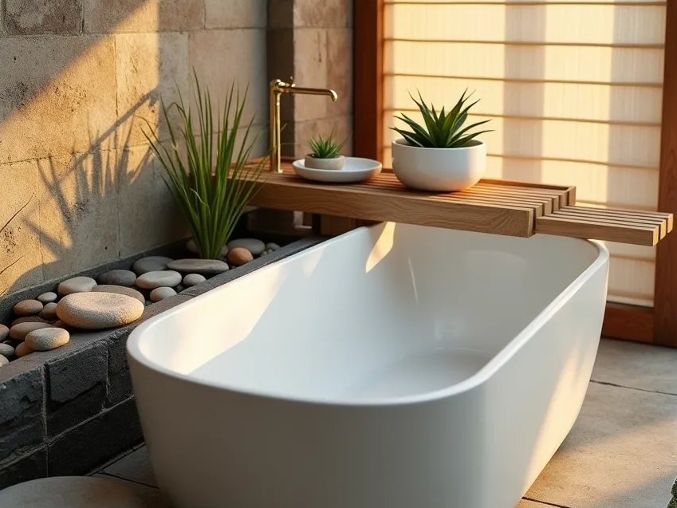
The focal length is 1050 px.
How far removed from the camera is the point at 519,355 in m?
2.49

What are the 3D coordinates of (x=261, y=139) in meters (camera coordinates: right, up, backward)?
(-0.32, 0.47, -4.31)

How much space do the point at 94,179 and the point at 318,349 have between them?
3.07 feet

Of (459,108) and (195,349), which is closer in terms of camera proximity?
(195,349)

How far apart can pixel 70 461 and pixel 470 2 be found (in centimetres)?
250

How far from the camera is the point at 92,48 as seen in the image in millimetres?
3379

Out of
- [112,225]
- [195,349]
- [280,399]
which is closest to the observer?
[280,399]

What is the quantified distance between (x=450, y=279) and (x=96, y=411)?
4.76ft

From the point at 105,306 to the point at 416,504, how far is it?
1.18 metres

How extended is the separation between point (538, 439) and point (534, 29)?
6.63 ft

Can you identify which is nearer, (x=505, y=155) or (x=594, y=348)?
(x=594, y=348)

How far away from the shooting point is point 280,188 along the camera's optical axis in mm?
3830

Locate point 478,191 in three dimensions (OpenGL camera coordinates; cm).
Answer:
(50, 22, -373)

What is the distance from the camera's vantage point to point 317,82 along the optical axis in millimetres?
4349

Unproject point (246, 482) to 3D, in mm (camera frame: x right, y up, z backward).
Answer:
(-197, -491, -2253)

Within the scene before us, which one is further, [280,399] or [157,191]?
[157,191]

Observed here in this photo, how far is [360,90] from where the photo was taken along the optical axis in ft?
15.1

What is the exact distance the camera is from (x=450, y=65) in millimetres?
4402

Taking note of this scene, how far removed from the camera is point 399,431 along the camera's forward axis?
7.03 ft

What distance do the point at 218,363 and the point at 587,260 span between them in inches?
51.1

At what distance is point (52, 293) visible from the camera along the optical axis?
327 cm

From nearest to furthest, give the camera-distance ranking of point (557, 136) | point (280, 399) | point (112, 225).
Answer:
point (280, 399) → point (112, 225) → point (557, 136)

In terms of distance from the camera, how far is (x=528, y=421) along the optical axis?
263 centimetres
